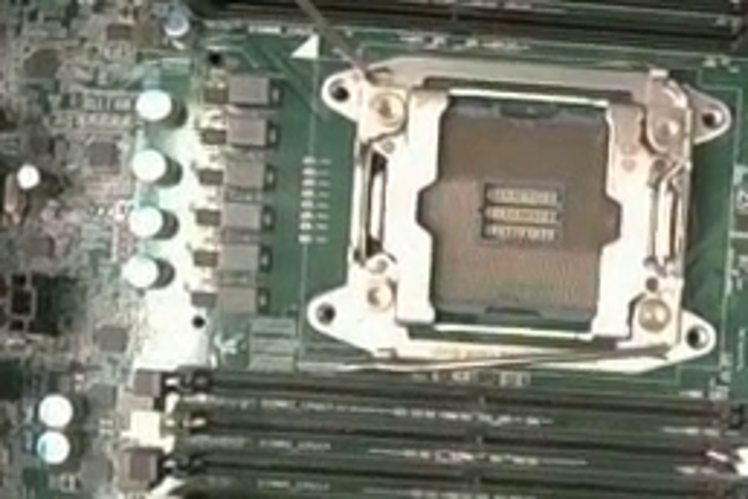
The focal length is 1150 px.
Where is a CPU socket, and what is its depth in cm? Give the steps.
Location: (520, 201)
Opposite edges: (353, 204), (689, 226)
Apparent size = sqrt((689 - 353)**2 + (226 - 204)**2) = 337 px
True size ~ 8.5 cm
Depth = focal length * true size / apparent size = 1150 * 8.5 / 337 = 29.0 cm
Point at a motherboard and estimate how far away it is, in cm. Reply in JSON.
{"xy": [468, 320], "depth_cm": 28.9}
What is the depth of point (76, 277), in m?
0.289
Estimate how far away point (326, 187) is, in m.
0.290
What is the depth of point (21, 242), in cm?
28.8
